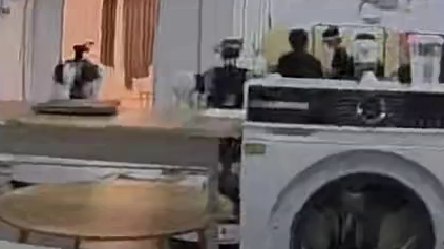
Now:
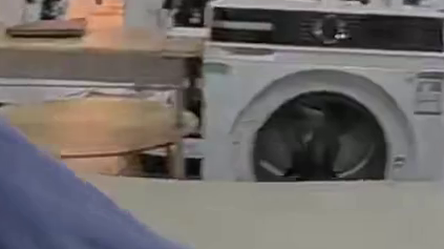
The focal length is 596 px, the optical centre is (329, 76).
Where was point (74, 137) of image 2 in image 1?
[103, 219]
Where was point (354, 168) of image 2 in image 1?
out of view
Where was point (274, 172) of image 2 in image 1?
out of view
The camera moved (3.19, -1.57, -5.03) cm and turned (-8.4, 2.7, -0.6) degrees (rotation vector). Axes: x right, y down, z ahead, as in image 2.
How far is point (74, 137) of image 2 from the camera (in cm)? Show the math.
In image 1: (103, 219)
Lens distortion: too large to triangulate
Estimated depth ≈ 165.2 cm
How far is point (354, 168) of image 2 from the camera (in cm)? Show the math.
In image 1: out of view, so can't triangulate
Estimated depth ≈ 157.0 cm
